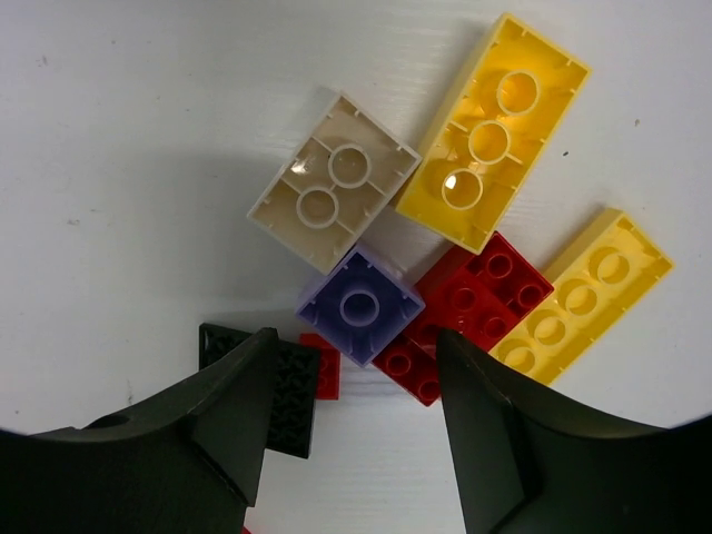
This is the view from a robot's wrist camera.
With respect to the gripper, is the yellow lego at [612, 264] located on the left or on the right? Right, no doubt.
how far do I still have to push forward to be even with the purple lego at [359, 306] Estimated 8 mm.
